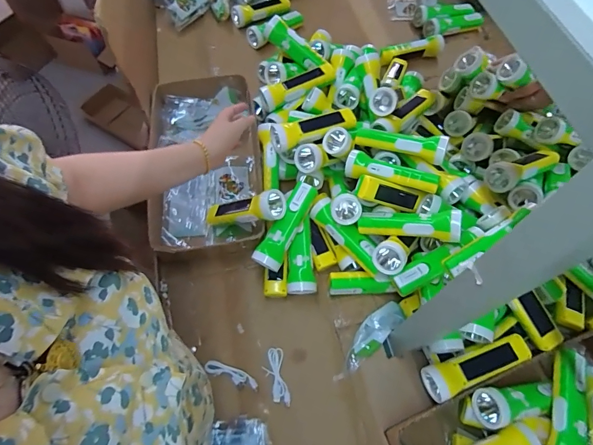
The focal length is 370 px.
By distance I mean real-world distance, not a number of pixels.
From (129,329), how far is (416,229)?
0.478 m

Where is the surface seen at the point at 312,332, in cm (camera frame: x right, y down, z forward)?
(3.0, 20.1, 68.1)

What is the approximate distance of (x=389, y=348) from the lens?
673 millimetres

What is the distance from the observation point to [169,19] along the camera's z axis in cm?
107.6

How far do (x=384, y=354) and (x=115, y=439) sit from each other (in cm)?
51.6

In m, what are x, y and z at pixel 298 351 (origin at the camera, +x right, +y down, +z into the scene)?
(0.003, 0.230, 0.664)

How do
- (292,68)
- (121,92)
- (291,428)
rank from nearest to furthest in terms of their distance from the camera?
(291,428)
(292,68)
(121,92)

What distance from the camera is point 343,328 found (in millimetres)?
685

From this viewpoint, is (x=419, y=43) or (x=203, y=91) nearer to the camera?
(x=203, y=91)

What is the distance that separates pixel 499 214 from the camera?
632 mm

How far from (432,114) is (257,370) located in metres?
0.684

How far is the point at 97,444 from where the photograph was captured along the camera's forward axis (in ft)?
0.763

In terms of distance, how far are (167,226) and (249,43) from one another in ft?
2.010

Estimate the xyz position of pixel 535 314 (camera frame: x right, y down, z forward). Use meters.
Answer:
(0.392, 0.151, 0.610)

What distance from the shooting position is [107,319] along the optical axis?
0.286 metres

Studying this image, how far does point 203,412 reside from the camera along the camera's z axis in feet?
1.244

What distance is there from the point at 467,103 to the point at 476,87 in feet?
0.131

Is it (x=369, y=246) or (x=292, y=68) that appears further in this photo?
(x=292, y=68)

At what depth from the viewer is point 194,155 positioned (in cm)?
57.7

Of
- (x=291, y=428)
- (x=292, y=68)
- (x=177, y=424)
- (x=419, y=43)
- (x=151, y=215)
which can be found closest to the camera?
(x=177, y=424)

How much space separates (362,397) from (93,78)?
86.51 inches

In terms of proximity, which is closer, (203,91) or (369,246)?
(369,246)

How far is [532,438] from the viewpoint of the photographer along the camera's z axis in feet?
1.800
